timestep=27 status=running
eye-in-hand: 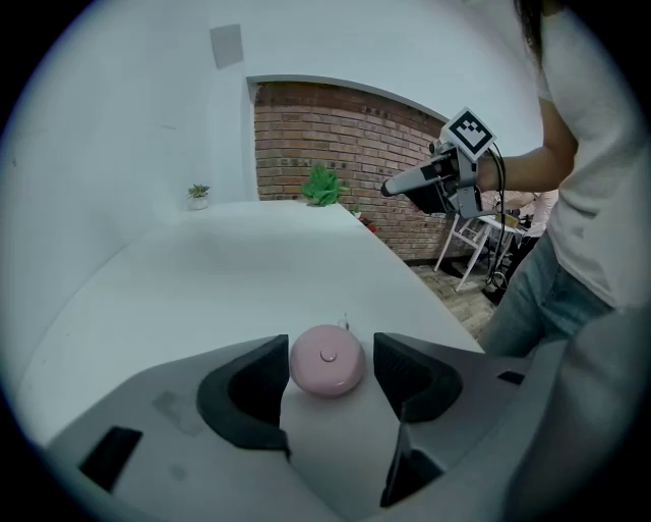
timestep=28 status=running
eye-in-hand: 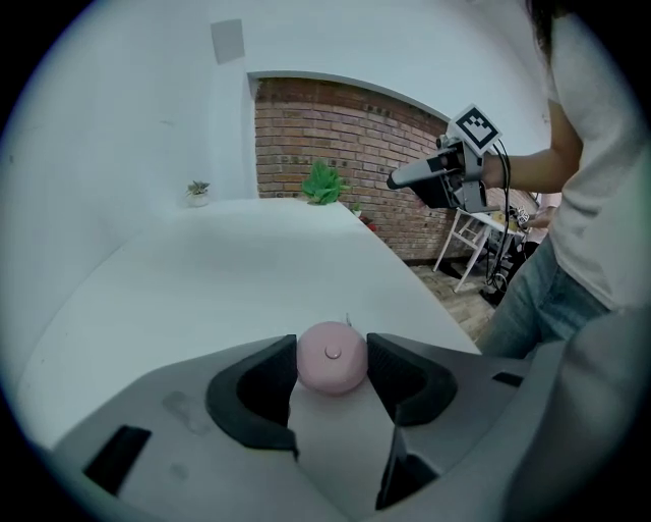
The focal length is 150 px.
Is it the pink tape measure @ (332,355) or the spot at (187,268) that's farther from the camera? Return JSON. {"answer": "spot at (187,268)"}
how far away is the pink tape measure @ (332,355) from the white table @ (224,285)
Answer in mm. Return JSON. {"answer_mm": 140}
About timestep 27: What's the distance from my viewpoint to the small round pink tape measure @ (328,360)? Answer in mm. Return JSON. {"answer_mm": 80}
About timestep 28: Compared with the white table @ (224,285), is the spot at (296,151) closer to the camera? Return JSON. {"answer": false}
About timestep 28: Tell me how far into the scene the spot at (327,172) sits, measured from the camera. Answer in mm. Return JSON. {"answer_mm": 449}
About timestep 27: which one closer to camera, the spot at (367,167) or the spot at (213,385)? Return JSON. {"answer": "spot at (213,385)"}
